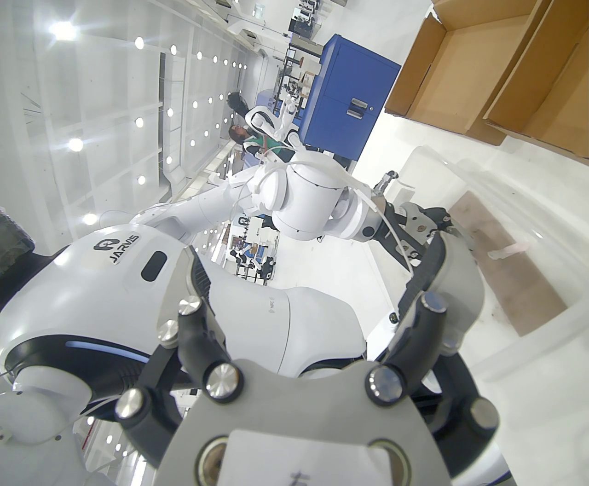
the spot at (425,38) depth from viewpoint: 49 centimetres
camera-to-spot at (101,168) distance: 336 centimetres
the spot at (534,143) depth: 27 centimetres
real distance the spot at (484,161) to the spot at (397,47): 272 centimetres
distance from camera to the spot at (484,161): 34 centimetres
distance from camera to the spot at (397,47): 222 centimetres
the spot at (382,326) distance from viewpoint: 100 centimetres
